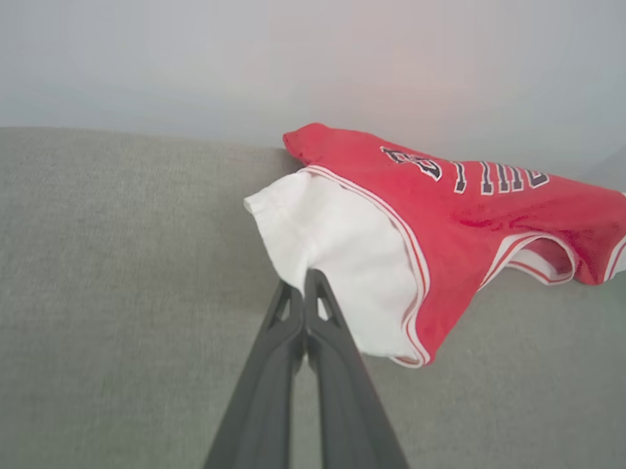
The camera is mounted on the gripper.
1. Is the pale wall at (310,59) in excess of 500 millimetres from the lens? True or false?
False
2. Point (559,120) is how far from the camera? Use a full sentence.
The distance from the camera to point (559,120) is 496 millimetres.
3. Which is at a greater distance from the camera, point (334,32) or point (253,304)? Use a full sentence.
Between point (334,32) and point (253,304), the object deeper in the scene is point (334,32).
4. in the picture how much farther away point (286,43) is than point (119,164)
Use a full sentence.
The extra depth of point (286,43) over point (119,164) is 102 millimetres.
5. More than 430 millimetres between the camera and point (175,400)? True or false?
False
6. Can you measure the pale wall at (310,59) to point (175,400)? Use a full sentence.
Measured in 3D, the distance from the pale wall at (310,59) to point (175,400) is 373 millimetres.
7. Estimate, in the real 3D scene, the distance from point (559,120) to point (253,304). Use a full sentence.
The Euclidean distance from point (559,120) to point (253,304) measures 557 millimetres.
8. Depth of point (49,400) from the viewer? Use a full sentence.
In this image, the depth of point (49,400) is roughly 162 millimetres.
